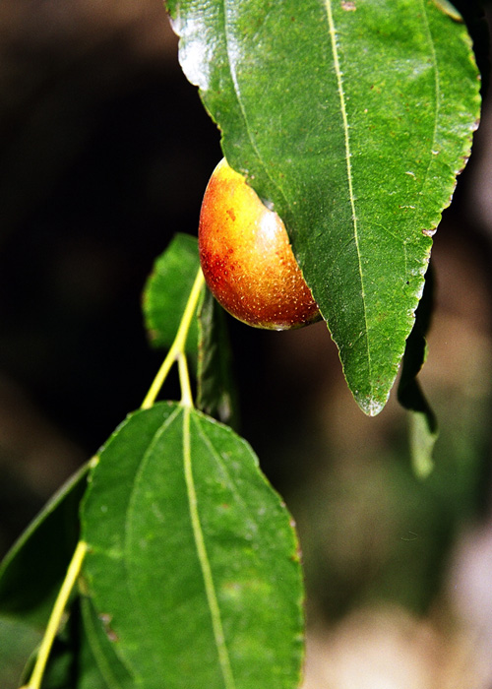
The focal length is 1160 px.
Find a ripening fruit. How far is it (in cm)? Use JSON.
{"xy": [251, 257], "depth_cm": 14.2}
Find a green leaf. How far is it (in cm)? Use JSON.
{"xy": [413, 388], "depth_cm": 16.1}
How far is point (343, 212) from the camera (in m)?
0.13
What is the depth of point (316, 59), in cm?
13.4
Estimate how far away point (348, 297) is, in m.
0.13
